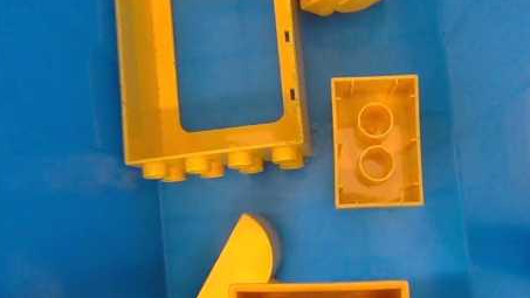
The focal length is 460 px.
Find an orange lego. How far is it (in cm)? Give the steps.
Position in the image: (374, 109)
Opposite edges: (373, 78), (380, 206)
Size in the image = √((380 − 373)² + (206 − 78)²) = 128 px
True size ≈ 4.7 cm
Distance from the camera = focal length × true size / size in the image = 460 × 4.7 / 128 = 16.9 cm
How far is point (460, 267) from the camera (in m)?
0.185
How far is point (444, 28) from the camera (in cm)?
18.3
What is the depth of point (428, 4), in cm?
18.7
